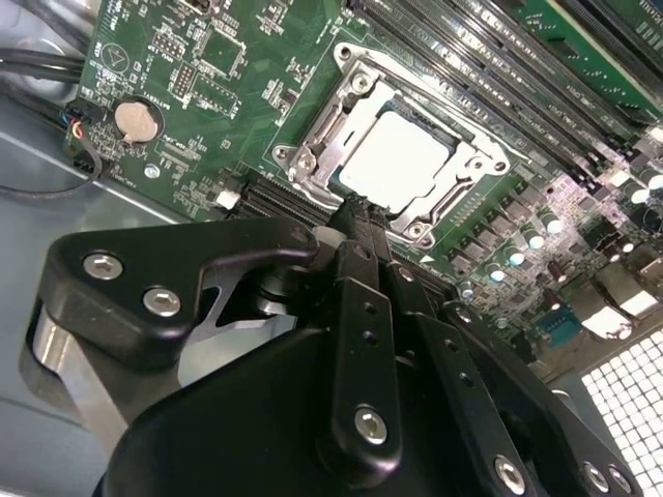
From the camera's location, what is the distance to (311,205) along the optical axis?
0.722ft

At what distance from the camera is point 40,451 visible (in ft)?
0.388

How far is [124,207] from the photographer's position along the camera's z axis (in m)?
0.212

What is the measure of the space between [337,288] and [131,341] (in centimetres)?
4.8

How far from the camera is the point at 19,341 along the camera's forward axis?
0.457ft

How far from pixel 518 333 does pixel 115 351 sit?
0.262 meters

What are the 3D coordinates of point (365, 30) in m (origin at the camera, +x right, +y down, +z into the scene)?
(0.015, -0.091, 0.172)

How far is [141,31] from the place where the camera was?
0.577 ft

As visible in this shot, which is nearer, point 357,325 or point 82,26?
point 357,325

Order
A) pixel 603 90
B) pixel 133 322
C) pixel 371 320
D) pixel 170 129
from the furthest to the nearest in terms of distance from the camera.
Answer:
1. pixel 170 129
2. pixel 603 90
3. pixel 371 320
4. pixel 133 322

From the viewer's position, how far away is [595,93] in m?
0.180

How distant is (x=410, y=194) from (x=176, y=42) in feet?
0.420

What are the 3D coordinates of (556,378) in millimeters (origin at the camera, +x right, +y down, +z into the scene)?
(139, 81, 250)

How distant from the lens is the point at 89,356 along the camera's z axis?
0.218 feet

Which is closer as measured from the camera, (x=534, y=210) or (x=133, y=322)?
(x=133, y=322)

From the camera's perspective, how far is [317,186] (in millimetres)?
211

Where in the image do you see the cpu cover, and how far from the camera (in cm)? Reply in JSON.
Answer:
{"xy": [357, 82], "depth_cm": 17.7}

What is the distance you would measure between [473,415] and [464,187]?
0.152 m
